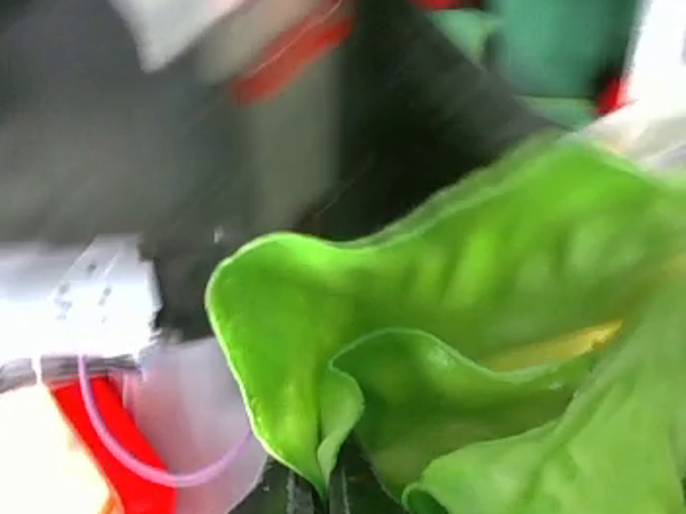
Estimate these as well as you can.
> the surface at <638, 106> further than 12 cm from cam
yes
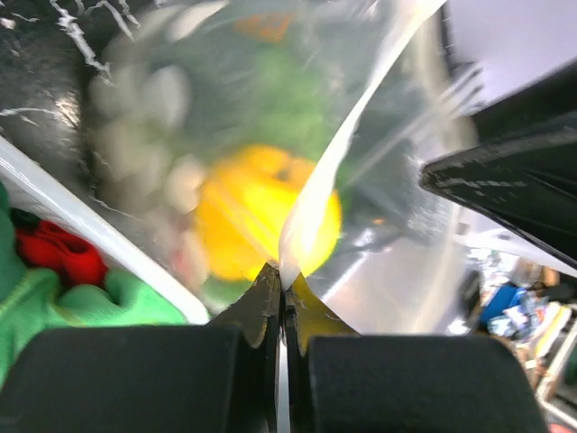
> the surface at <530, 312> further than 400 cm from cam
no
